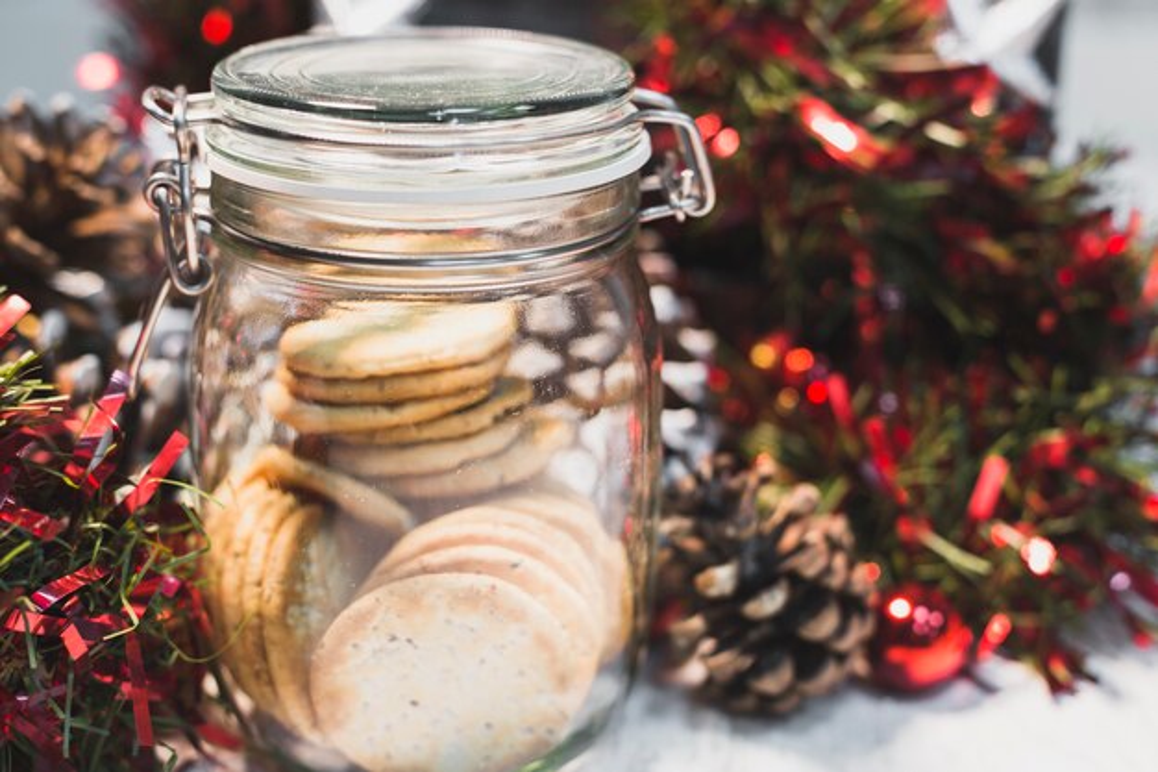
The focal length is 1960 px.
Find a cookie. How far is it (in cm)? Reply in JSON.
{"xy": [300, 610], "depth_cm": 45.1}
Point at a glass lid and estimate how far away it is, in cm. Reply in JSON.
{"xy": [424, 76], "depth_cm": 46.7}
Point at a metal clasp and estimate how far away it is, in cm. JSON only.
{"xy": [172, 211], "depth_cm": 45.8}
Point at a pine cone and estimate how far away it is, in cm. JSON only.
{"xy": [761, 589], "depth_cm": 49.5}
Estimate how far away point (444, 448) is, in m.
0.437
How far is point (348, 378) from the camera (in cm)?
43.3
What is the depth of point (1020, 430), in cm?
55.1
